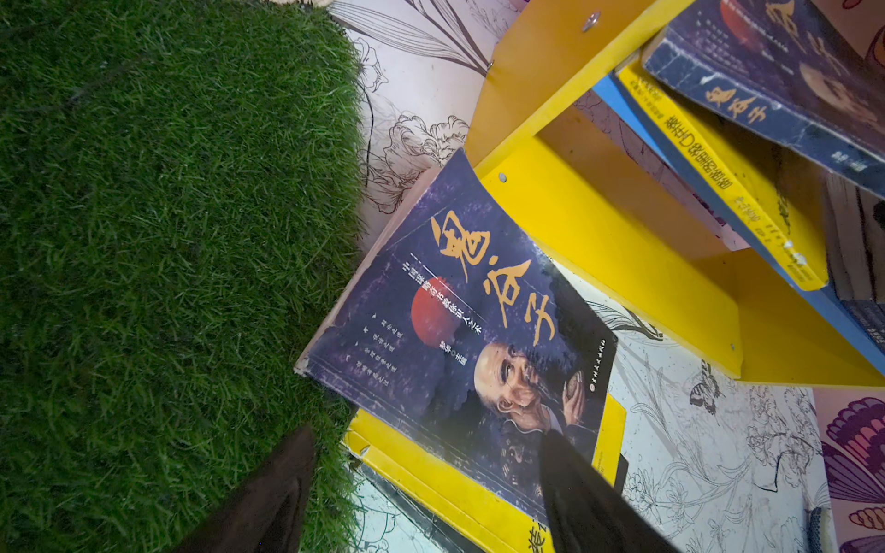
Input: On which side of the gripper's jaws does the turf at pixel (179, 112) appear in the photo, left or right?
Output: left
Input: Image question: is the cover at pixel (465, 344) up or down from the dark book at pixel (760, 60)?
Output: down
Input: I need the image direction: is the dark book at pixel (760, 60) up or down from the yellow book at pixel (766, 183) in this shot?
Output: up
